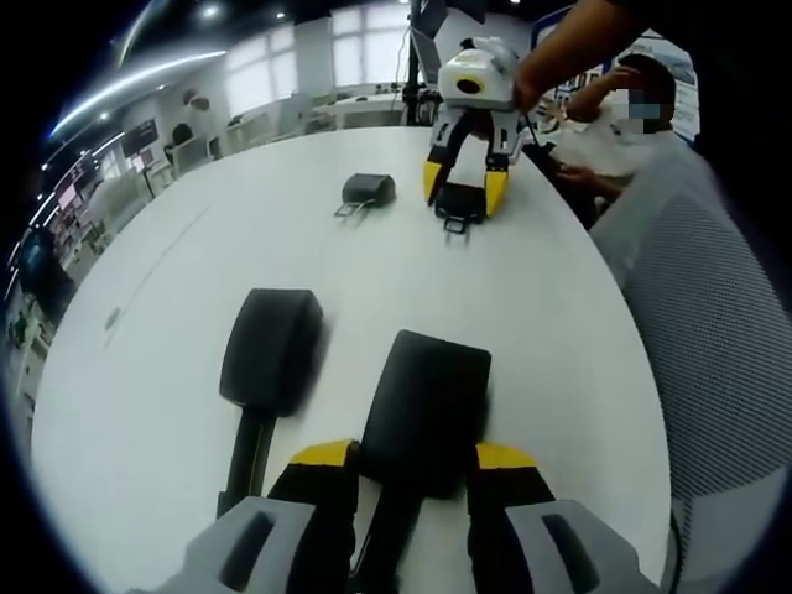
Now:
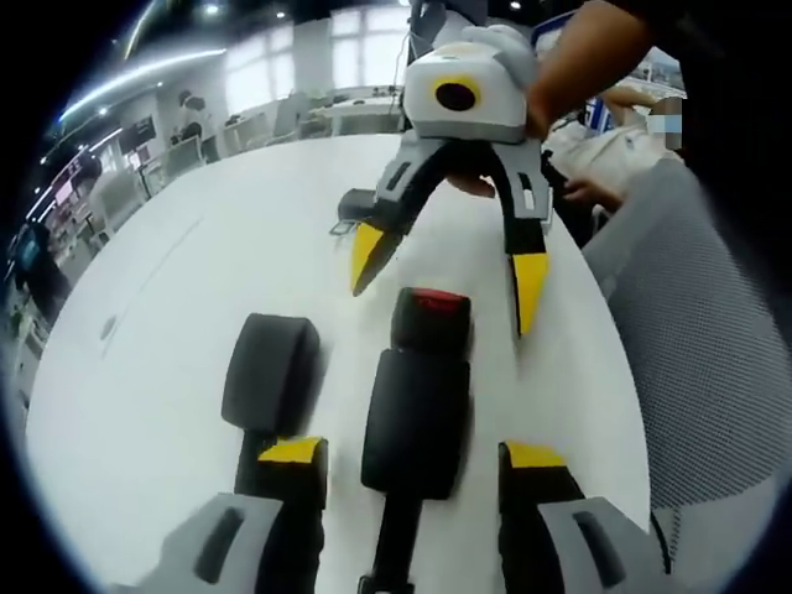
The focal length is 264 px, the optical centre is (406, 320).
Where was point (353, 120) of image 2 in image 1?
[356, 116]
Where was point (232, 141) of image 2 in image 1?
[235, 141]
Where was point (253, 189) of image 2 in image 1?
[258, 180]
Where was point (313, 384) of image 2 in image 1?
[316, 359]
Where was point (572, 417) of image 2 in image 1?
[587, 394]
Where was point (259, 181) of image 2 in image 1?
[264, 172]
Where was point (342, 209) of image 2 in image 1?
[346, 193]
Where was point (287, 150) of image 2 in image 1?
[293, 144]
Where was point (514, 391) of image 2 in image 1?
[526, 366]
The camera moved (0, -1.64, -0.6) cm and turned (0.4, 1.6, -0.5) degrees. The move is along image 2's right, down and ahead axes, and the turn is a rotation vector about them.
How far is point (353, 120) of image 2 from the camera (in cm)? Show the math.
In image 1: (356, 116)
Lens distortion: too large to triangulate
Depth by eye ≈ 166.1 cm
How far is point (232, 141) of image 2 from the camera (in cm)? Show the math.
In image 1: (235, 141)
Lens distortion: too large to triangulate
Depth by eye ≈ 216.4 cm
